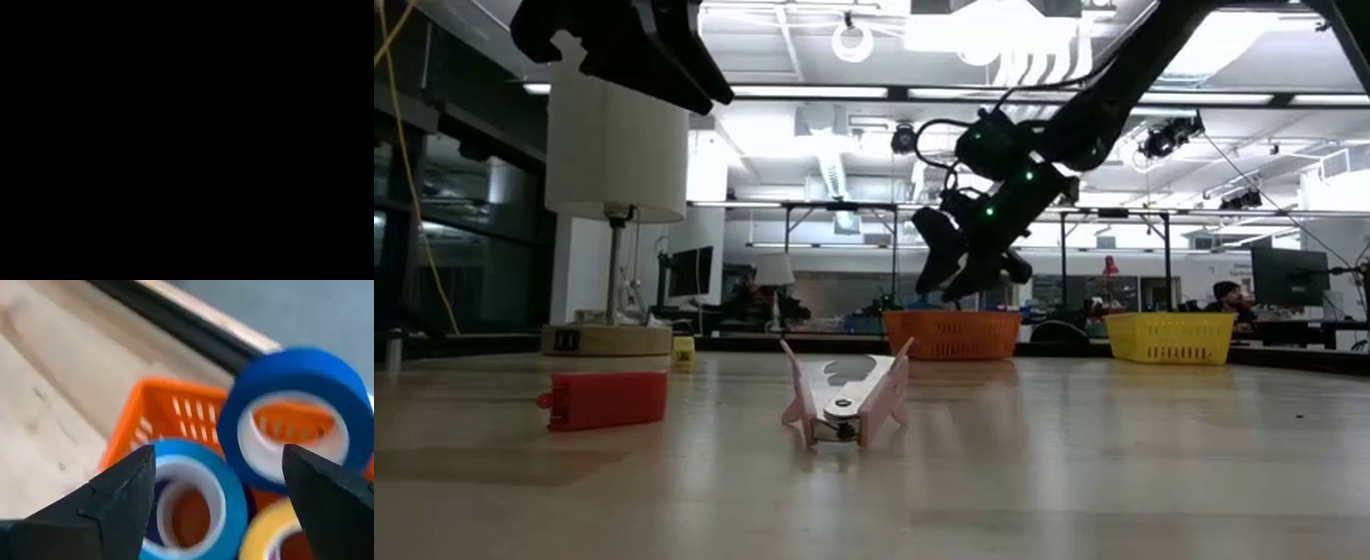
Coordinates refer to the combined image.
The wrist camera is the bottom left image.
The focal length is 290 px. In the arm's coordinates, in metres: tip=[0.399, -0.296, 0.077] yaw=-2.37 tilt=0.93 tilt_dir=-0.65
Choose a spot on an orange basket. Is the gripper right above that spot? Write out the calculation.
Orange basket: at (173, 410)
Going straight down, the gripper lands at: (232, 477)
Error right in the image ~ -0.030 m
Error up in the image ~ 0.041 m
Image right, in the arm's axes = (cos(yaw), sin(yaw)) = (cos(-2.37), sin(-2.37)) = (-0.717, -0.697)
Image up, in the arm's axes = (-sin(yaw), cos(yaw)) = (0.697, -0.717)
Move = error right * image right + error up * image up = -0.030 * (-0.717, -0.697) + 0.041 * (0.697, -0.717) = (0.050, -0.008) m
Target = tip + move = (0.399, -0.296) + (0.050, -0.008) = (0.449, -0.304) m
Length of the move = sqrt(0.050**2 + (-0.008)**2) = 0.051 m
Lined up (within 0.02 m)? 0.051 >= 0.02, so no
